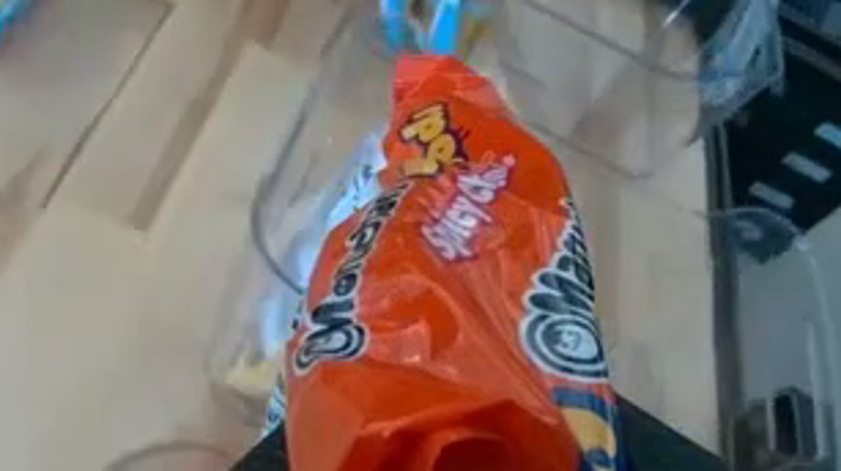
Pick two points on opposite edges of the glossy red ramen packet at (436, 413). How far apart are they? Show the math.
Physical size ≈ 3.2 cm
Edges: (286, 430), (613, 394)
Size in the image = √((613 - 286)² + (430 - 394)²) = 329 px
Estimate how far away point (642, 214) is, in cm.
56.4
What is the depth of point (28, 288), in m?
0.362
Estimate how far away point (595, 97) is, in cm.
61.1
